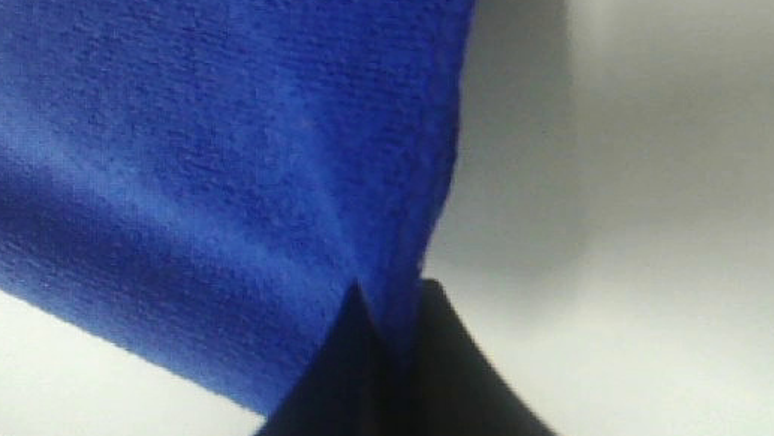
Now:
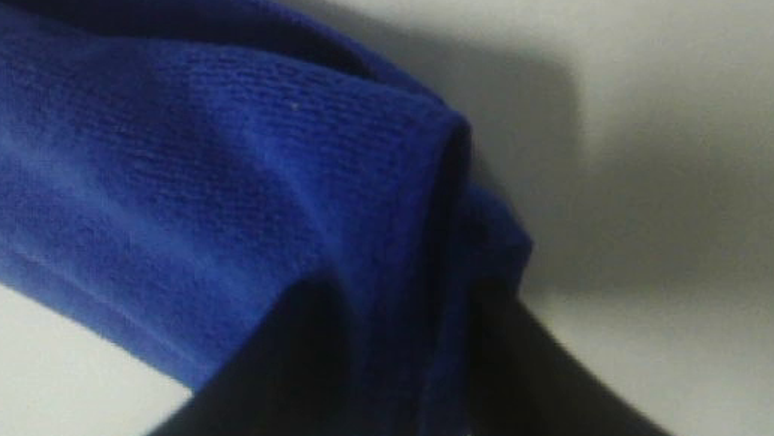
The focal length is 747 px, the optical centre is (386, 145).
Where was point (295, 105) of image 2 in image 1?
moved
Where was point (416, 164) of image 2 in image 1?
moved
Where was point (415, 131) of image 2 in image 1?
moved
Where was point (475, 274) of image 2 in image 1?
moved
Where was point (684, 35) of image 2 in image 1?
out of view
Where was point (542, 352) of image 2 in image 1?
on the gripper
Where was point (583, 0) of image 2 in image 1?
out of view
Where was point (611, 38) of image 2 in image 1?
out of view
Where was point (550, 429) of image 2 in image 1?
on the gripper
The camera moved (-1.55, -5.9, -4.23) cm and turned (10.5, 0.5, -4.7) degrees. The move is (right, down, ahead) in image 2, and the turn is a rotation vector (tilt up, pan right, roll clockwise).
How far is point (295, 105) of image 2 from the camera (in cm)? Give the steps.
Match in image 1: it moved, so can't triangulate
Estimated depth ≈ 10.3 cm
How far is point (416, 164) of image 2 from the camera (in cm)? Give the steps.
Match in image 1: it moved, so can't triangulate
Estimated depth ≈ 9.4 cm
